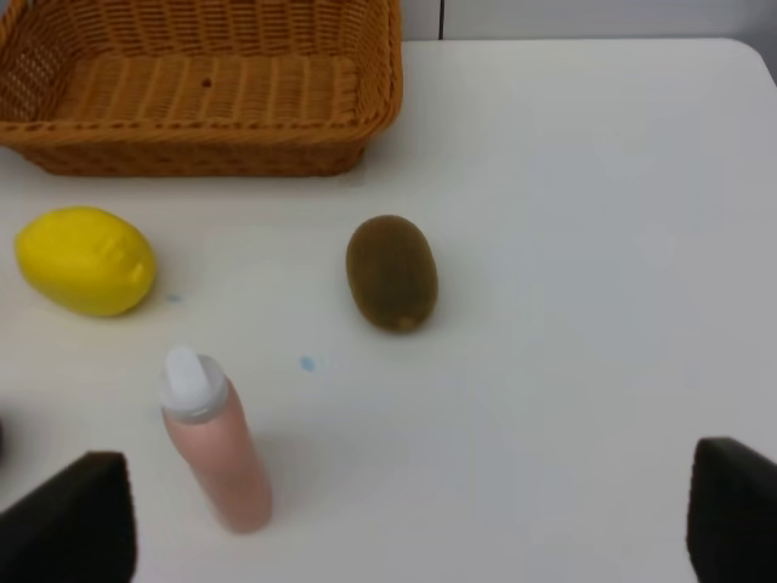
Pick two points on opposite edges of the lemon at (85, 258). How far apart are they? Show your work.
Real size ≈ 5.8 cm
Opposite edges: (63, 303), (108, 213)
Size in the image = √((108 − 63)² + (303 − 213)²) = 101 px
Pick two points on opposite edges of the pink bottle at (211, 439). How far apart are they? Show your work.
Real size ≈ 2.9 cm
Opposite edges: (180, 451), (247, 427)
Size in the image = √((247 − 180)² + (451 − 427)²) = 71 px
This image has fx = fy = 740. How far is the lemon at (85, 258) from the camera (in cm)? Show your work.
Depth = focal length × real size ÷ size in the image = 740 × 5.8 ÷ 101 = 42.5 cm
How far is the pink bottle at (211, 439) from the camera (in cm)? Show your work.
Depth = focal length × real size ÷ size in the image = 740 × 2.9 ÷ 71 = 30.2 cm
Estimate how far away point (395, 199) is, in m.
0.536
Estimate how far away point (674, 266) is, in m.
0.511
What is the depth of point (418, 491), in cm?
40.2
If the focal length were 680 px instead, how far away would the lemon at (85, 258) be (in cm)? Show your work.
Depth = focal length × real size ÷ size in the image = 680 × 5.8 ÷ 101 = 39.0 cm
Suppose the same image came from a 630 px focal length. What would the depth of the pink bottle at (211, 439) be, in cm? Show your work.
Depth = focal length × real size ÷ size in the image = 630 × 2.9 ÷ 71 = 25.7 cm
